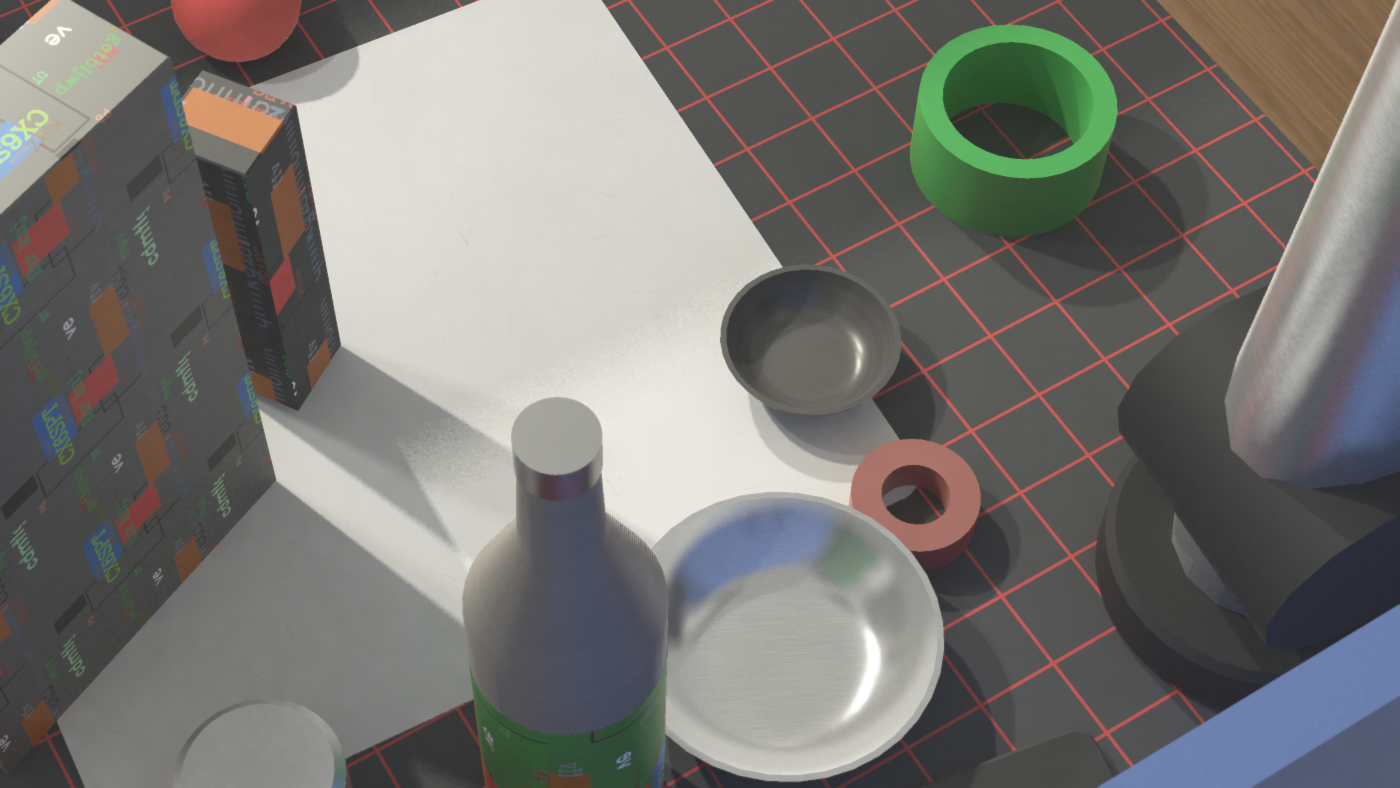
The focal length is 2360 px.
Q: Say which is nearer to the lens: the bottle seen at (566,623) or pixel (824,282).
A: the bottle seen at (566,623)
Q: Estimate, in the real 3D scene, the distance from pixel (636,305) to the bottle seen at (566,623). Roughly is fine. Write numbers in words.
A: three hundred fifty-eight millimetres
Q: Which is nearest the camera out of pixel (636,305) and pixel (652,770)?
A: pixel (652,770)
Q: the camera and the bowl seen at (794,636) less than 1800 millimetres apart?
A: yes
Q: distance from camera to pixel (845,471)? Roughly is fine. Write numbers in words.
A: one thousand one hundred twenty millimetres
